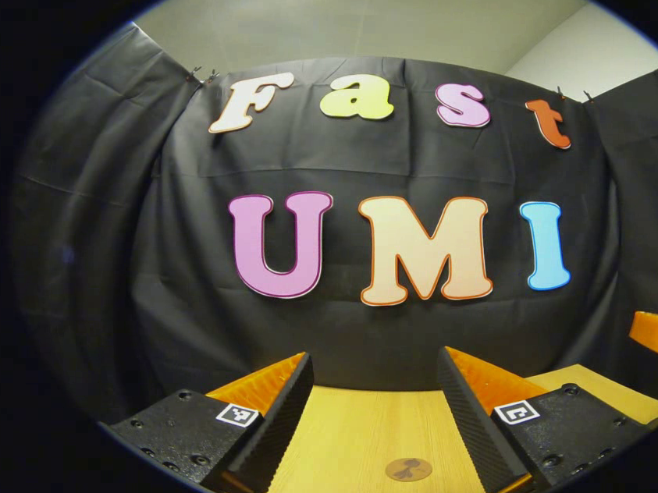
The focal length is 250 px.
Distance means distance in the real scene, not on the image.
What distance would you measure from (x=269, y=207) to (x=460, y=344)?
2.148 feet

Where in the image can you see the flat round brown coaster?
(409, 469)

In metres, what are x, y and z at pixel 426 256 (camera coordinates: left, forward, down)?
(-0.233, 0.566, 0.027)

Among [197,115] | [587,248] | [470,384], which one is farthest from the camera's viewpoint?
[197,115]

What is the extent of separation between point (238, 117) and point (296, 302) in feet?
2.504

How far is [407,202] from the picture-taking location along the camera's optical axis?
58.6cm

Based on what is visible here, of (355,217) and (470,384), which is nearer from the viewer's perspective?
(470,384)

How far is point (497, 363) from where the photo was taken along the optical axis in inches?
20.07

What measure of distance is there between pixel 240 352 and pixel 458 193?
0.818m

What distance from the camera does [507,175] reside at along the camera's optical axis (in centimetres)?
52.3

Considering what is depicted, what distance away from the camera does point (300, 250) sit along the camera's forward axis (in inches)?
24.63

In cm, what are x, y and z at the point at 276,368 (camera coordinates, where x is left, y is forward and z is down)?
(3.2, 12.0, 7.5)

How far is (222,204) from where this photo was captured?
2.279ft

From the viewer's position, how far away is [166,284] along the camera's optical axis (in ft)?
2.347

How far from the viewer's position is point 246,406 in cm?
7.9

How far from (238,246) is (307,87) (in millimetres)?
644

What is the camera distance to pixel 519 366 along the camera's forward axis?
19.43 inches

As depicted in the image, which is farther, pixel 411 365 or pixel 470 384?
pixel 411 365
